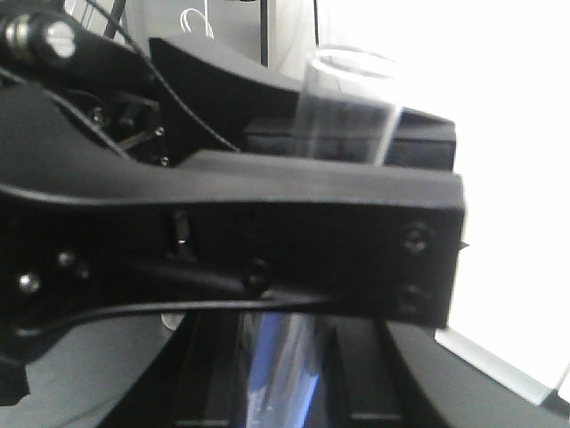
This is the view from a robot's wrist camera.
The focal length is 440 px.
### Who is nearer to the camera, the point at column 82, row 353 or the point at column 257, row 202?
The point at column 257, row 202.

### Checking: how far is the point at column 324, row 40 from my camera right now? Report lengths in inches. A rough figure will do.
Roughly 40 in.

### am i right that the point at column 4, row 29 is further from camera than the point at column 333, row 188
Yes.

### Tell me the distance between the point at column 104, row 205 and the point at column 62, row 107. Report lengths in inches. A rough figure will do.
Roughly 3 in.

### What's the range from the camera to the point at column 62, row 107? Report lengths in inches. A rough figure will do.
Roughly 5 in.

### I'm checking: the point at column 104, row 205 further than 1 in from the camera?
Yes.

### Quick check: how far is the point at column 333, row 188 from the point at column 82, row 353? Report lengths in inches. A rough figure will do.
Roughly 23 in.

